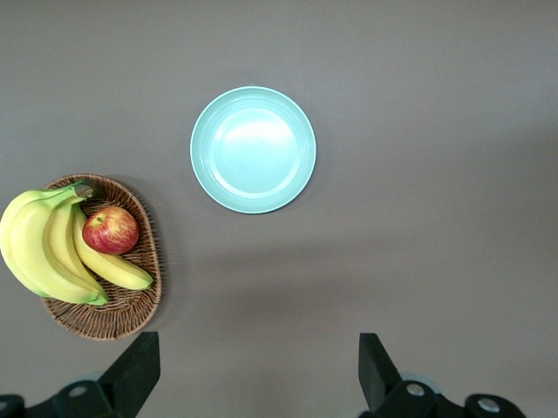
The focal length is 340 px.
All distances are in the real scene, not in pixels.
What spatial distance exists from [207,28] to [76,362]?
0.62 meters

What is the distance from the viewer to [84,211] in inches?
21.76

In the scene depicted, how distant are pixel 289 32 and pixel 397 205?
0.33 meters

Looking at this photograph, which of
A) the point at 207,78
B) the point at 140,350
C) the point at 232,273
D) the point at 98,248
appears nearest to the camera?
the point at 140,350

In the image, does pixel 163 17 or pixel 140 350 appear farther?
pixel 163 17

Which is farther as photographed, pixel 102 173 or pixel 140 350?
pixel 102 173

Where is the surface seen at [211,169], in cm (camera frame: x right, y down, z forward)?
(-11.3, -7.0, 54.4)

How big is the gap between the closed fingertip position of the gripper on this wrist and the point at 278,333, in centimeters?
45.1

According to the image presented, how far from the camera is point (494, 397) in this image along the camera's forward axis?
0.10 meters

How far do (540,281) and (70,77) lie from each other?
85.7 cm

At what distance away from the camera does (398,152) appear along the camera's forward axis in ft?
1.81

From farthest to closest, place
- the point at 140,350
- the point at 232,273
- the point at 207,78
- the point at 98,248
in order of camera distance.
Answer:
the point at 232,273, the point at 207,78, the point at 98,248, the point at 140,350

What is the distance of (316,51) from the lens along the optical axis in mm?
534

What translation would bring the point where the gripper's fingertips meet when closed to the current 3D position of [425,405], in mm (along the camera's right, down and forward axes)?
(52, -7, -68)

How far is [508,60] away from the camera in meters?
0.54

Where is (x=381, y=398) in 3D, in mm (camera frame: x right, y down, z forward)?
(34, 64, 115)

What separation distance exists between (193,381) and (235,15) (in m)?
0.62

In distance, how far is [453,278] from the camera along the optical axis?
0.58 metres

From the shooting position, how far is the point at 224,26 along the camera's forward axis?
52.9cm

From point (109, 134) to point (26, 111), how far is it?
0.453ft

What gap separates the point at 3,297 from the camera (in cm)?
58.3

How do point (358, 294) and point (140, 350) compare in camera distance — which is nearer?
point (140, 350)

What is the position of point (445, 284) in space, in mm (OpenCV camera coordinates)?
(283, 123, 579)

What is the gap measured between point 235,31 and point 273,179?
24.1cm

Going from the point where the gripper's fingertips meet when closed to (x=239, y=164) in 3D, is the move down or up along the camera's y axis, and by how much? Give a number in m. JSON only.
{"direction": "up", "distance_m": 0.141}

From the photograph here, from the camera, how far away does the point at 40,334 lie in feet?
1.94

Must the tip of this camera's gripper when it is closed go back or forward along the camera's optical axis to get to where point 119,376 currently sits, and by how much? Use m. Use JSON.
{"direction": "back", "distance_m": 0.050}
